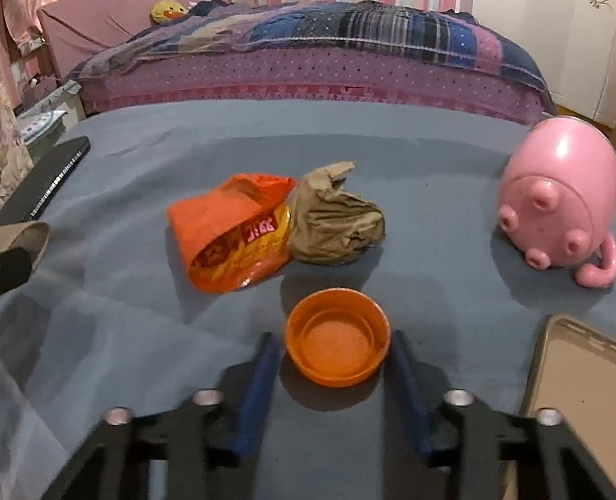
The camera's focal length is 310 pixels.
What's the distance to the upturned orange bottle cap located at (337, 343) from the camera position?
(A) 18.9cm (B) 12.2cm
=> B
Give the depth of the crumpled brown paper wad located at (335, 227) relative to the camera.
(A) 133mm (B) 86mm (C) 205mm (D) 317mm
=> A
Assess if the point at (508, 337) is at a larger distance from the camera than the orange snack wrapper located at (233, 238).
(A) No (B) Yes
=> A
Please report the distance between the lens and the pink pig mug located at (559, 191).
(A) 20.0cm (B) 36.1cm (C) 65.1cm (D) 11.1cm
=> D
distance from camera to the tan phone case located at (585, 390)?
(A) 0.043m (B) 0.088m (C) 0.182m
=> B
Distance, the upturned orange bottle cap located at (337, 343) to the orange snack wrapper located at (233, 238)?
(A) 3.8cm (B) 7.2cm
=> B
